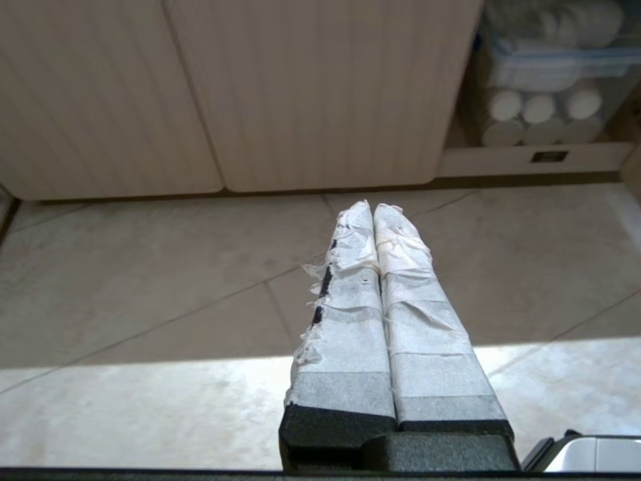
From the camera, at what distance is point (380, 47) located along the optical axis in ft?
2.059

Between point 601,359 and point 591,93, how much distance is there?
481 millimetres

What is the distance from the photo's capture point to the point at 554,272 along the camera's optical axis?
0.822 m

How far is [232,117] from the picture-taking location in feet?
2.393

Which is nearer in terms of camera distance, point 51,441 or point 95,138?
point 51,441

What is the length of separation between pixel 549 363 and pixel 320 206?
52.9cm

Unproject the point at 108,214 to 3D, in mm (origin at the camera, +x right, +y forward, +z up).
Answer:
(-450, 939, 56)

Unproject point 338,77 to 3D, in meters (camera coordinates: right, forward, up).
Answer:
(0.028, 0.669, 0.251)

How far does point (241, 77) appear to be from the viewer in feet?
2.173

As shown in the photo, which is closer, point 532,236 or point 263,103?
point 263,103

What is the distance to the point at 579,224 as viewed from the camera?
885 millimetres

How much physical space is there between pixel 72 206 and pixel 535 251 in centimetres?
97.5

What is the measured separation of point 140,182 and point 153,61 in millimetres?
291

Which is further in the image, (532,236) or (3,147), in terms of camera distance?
(532,236)

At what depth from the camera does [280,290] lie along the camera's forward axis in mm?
823

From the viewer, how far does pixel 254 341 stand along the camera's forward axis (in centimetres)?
76.8

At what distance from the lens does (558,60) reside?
704 millimetres

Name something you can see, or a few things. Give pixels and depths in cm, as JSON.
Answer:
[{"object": "tiled floor", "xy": [141, 267], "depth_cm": 86.0}]
